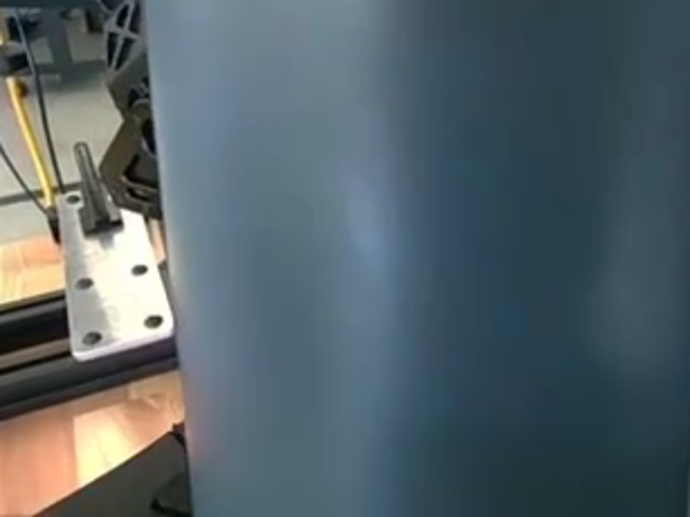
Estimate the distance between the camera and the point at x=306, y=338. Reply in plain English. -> Measured from the camera, the point at x=306, y=338 is 4.9 centimetres away.
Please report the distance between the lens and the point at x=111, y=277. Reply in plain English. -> The picture puts the point at x=111, y=277 at a depth of 42.1 centimetres.
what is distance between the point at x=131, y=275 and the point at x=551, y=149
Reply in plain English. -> As the crow flies, the point at x=131, y=275 to the point at x=551, y=149 is 40.2 centimetres.
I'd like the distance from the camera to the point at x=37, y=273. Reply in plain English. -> The estimated depth of the point at x=37, y=273 from the camera is 46.9 centimetres.
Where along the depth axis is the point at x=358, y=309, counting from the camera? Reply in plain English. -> The camera's distance to the point at x=358, y=309 comes out to 4.7 centimetres.
